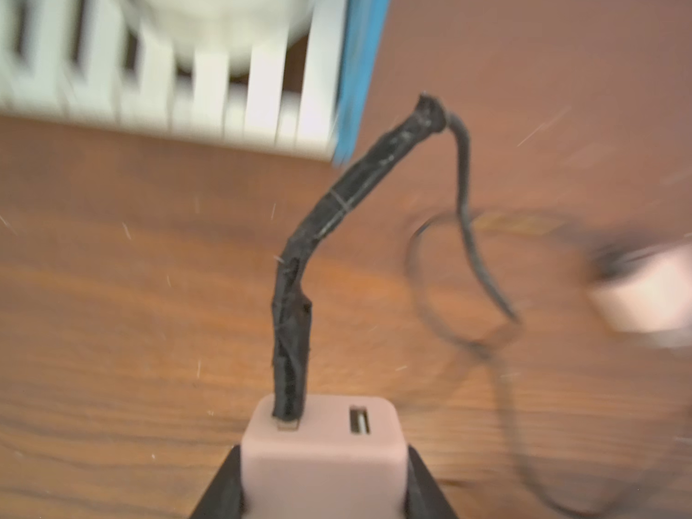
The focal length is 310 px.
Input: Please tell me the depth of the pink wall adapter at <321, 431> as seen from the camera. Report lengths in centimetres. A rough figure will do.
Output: 8
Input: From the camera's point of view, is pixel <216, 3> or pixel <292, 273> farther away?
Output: pixel <216, 3>
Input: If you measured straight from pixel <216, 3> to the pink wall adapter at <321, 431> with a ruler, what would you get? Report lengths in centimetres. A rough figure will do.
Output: 18
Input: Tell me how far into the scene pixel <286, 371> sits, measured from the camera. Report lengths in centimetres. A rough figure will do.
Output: 7
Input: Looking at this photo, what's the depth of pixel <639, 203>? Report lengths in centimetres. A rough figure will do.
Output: 23
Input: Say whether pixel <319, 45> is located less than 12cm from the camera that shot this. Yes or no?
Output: no
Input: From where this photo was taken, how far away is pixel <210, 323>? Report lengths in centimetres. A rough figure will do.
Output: 19
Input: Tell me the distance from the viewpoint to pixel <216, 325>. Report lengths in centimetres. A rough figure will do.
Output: 19
